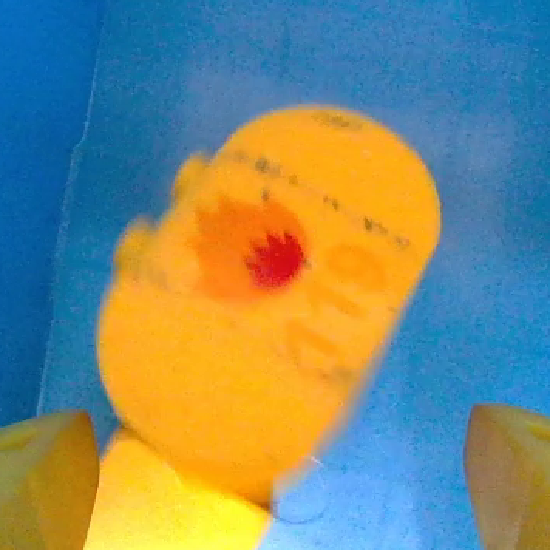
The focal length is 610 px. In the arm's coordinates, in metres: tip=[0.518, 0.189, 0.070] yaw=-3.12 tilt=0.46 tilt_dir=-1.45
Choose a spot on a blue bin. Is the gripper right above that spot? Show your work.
Blue bin: pixel (23, 22)
Going straight down, the gripper lands at: (282, 437)
Offset right in the picture ≈ -0.043 m
Offset up in the picture ≈ 0.068 m
Picture right, in the arm's axes = (cos(yaw), sin(yaw)) = (cos(-3.12), sin(-3.12)) = (-1.000, -0.022)
Picture up, in the arm's axes = (-sin(yaw), cos(yaw)) = (0.022, -1.000)
Move = offset right × picture right + offset up × picture up = -0.043 × (-1.000, -0.022) + 0.068 × (0.022, -1.000) = (0.044, -0.067) m
Target = tip + move = (0.518, 0.189) + (0.044, -0.067) = (0.562, 0.122) m
Distance to move = √(0.044² + (-0.067)²) = 0.080 m
Lined up (within 0.02 m)? 0.080 ≥ 0.02, so no
